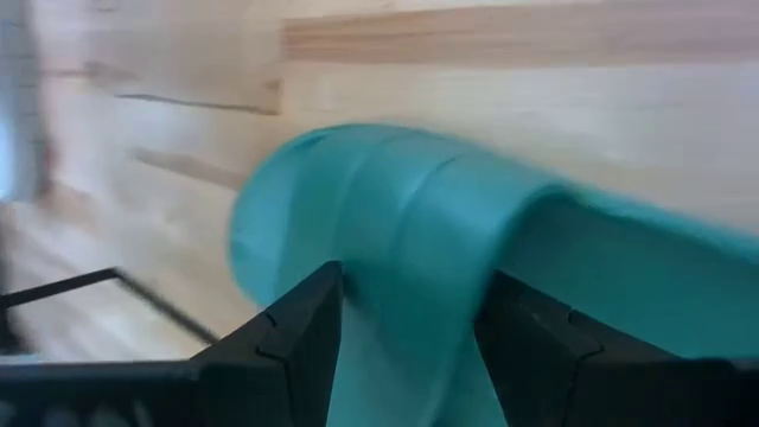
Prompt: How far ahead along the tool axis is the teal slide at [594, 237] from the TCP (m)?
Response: 0.011m

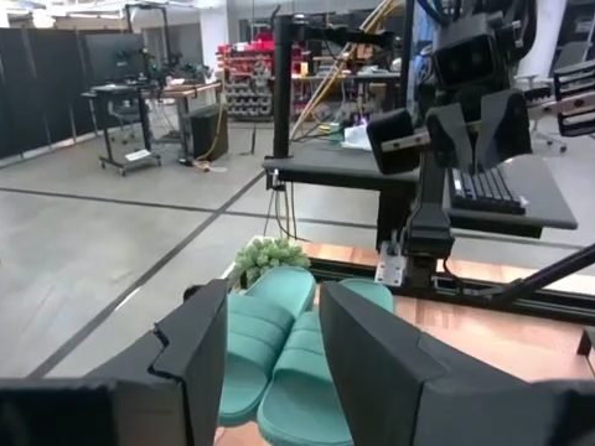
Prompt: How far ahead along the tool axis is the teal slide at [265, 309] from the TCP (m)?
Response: 0.264m

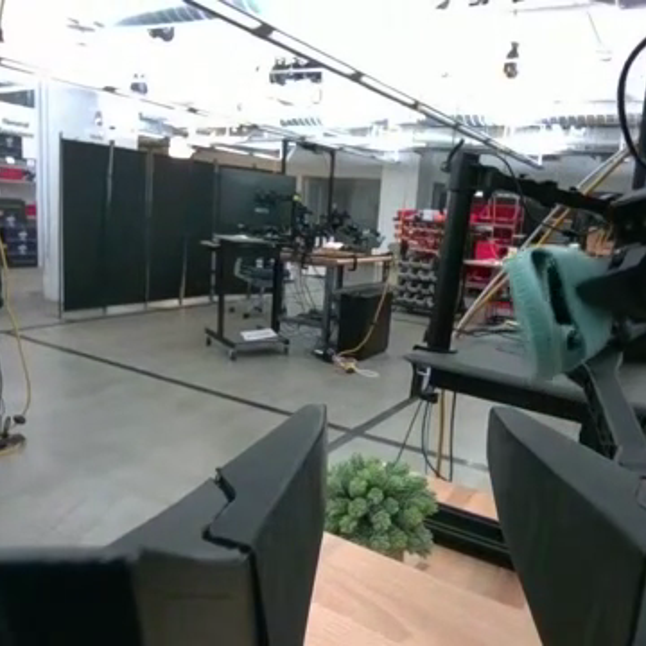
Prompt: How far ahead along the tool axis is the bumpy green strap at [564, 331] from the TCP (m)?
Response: 0.339m

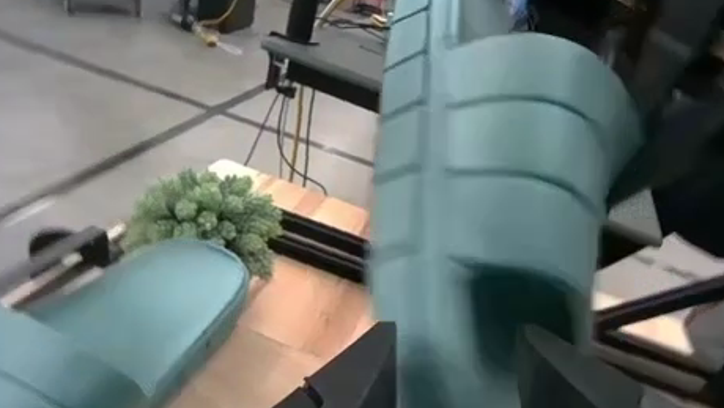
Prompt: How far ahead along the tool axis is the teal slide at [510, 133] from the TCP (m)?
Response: 0.047m

